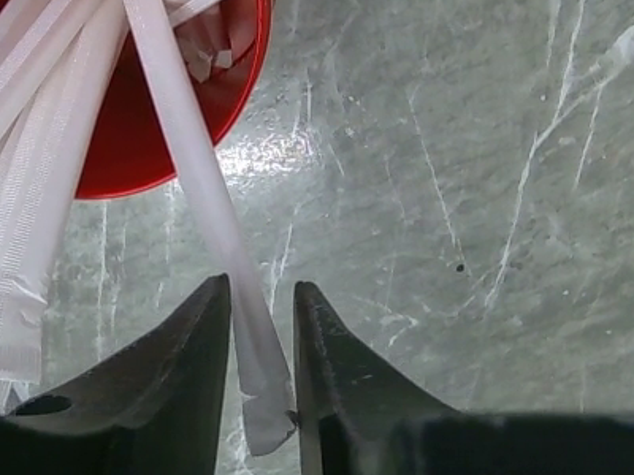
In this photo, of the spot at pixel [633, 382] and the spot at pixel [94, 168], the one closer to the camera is the spot at pixel [94, 168].
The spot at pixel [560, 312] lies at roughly 39.5 cm from the camera.
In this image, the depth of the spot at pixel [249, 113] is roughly 32.9 cm.
